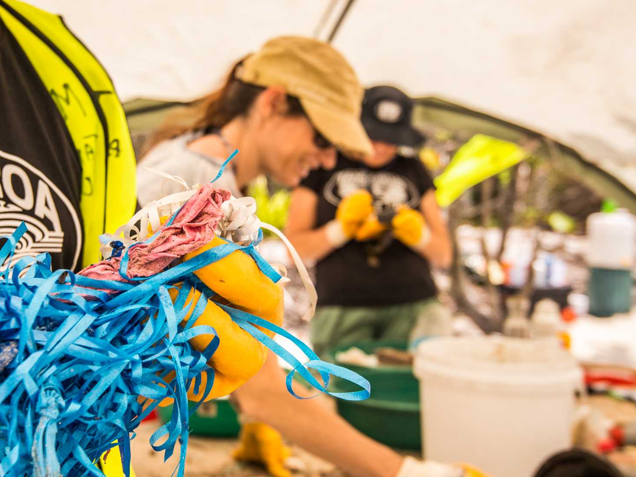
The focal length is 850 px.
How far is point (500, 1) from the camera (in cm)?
207.4
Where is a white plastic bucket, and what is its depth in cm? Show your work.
Pixel: (496, 403)
Endpoints: (421, 392), (573, 414)
Size in pixels = sqrt((573 - 421)^2 + (414 - 392)^2) = 154 px
Real size ≈ 25.6 cm
Distance from the camera = focal length * real size / size in pixels = 850 * 25.6 / 154 = 141.3 cm
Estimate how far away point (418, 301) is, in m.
2.180
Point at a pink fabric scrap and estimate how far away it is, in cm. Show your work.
Pixel: (170, 238)
Endpoints: (88, 277), (230, 198)
Size in pixels = sqrt((230 - 88)^2 + (277 - 198)^2) = 162 px
Real size ≈ 11.9 cm
Distance from the camera = focal length * real size / size in pixels = 850 * 11.9 / 162 = 62.4 cm
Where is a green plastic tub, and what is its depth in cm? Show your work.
Pixel: (383, 400)
Endpoints: (350, 345), (412, 451)
Size in pixels = sqrt((412 - 350)^2 + (451 - 345)^2) = 123 px
Real size ≈ 24.8 cm
Distance from the camera = focal length * real size / size in pixels = 850 * 24.8 / 123 = 171.4 cm
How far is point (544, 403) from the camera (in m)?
1.403
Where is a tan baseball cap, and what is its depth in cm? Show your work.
Pixel: (313, 86)
Endpoints: (264, 43), (370, 141)
Size in pixels = sqrt((370 - 264)^2 + (141 - 43)^2) = 144 px
Real size ≈ 24.4 cm
Distance from the camera = focal length * real size / size in pixels = 850 * 24.4 / 144 = 144.0 cm
